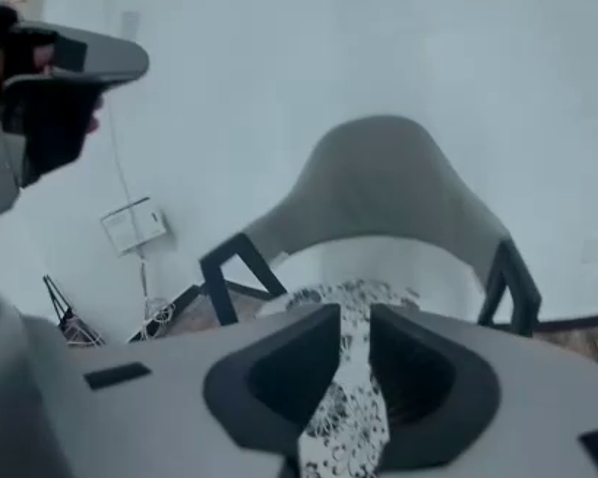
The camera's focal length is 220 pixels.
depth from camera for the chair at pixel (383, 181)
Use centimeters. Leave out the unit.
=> 45.4
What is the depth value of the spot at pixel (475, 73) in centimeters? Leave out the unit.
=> 30.1
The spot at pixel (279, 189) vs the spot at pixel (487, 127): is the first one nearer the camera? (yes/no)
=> no
